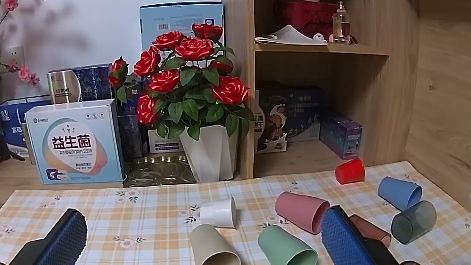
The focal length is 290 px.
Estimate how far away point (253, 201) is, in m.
0.671
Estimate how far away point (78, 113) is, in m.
0.757
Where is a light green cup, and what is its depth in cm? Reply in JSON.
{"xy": [281, 250], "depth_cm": 42.9}
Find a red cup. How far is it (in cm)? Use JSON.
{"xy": [352, 170], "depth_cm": 69.3}
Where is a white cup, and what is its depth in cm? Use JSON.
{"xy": [218, 213], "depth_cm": 56.0}
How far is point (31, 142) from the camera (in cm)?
76.4
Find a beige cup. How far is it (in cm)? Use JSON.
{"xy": [218, 262], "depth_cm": 47.2}
